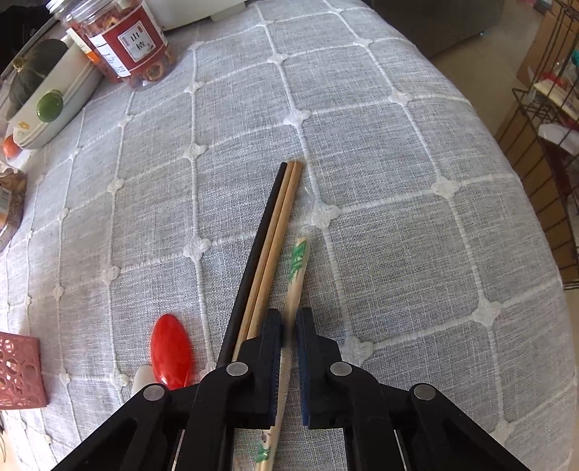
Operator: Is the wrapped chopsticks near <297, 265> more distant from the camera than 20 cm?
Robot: no
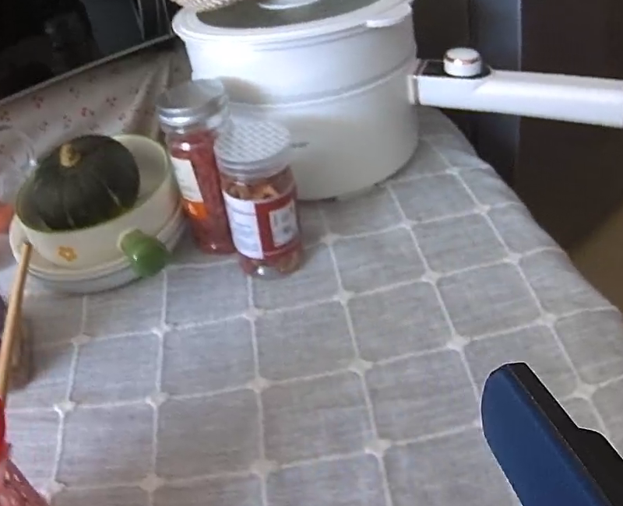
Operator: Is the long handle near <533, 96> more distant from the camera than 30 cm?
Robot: yes
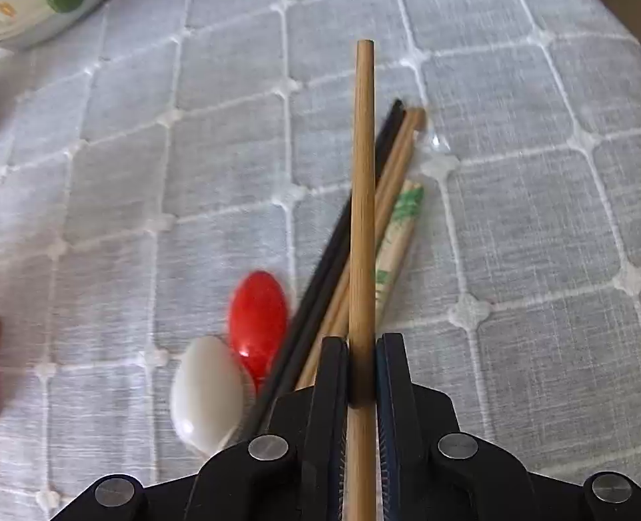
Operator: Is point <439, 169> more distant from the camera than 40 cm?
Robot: no
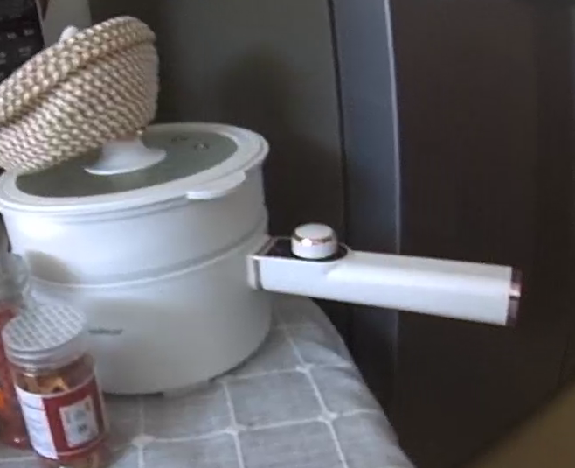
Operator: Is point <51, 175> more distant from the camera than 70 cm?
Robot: no
